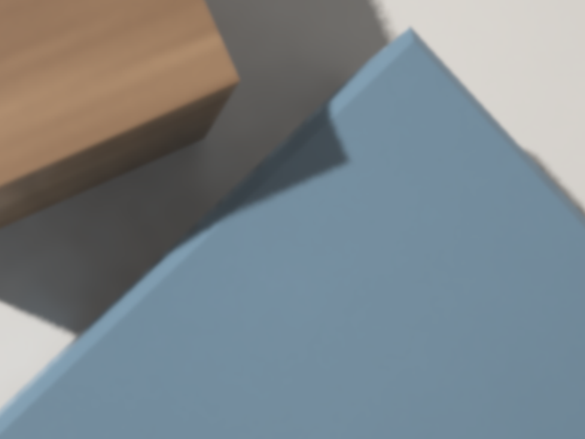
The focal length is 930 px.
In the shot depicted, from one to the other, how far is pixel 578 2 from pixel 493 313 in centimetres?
5.2

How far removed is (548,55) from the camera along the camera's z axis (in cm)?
12.6

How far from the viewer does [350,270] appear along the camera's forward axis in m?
0.09

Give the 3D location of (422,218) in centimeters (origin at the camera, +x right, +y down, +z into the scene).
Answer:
(1.3, 0.0, 9.5)

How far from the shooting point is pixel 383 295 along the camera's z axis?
0.09 meters

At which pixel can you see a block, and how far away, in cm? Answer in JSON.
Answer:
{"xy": [350, 380], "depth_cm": 9.3}

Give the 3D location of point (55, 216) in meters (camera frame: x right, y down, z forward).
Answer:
(-0.030, 0.000, 0.114)

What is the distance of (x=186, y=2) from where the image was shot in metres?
0.08

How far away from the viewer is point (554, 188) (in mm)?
98

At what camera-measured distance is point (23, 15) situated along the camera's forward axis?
0.08 m

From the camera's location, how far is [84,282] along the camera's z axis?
11.4cm

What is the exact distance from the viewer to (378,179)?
9.4 centimetres
